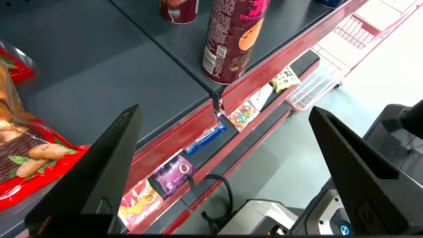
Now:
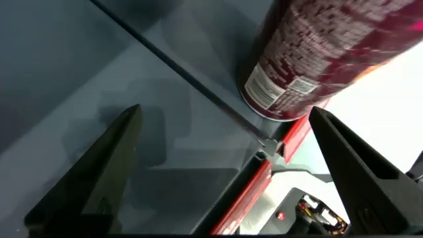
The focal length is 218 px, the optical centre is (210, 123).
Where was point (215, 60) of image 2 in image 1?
[190, 53]
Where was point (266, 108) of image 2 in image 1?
[211, 73]
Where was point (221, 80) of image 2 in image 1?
[191, 62]
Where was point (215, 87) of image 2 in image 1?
[188, 65]
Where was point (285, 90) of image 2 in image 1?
[216, 56]
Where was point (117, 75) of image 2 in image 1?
[136, 52]
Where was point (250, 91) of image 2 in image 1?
[204, 64]
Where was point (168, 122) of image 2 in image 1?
[159, 76]
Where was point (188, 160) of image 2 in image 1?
[166, 93]
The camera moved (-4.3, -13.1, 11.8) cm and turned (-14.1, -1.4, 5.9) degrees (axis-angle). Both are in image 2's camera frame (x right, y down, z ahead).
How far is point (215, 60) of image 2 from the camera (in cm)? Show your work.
Same point in image 1: (190, 53)
Lens distortion: small
Corrected for the turn = (190, 53) rotated by (14.1, 1.4, -5.9) degrees = (182, -10)
Shift in y = -10 - 60 = -70 px
Pixels from centre = -10 - 123 = -133 px
Depth = (focal length * move down - pixels from centre * move ahead) / shift = (218 * (-13.1) - (-133) * 11.8) / (-70) = (-2855.8 - (-1569.4)) / (-70) = -1286.4 / (-70) = 18.4 cm
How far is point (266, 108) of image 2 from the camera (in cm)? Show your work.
Same point in image 1: (211, 73)
Lens distortion: small
Corrected for the turn = (211, 73) rotated by (14.1, 1.4, -5.9) degrees = (208, 12)
Shift in y = 12 - 108 = -96 px
Pixels from centre = 12 - 123 = -111 px
Depth = (focal length * move down - pixels from centre * move ahead) / shift = (218 * (-13.1) - (-111) * 11.8) / (-96) = (-2855.8 - (-1309.8)) / (-96) = -1546 / (-96) = 16.1 cm
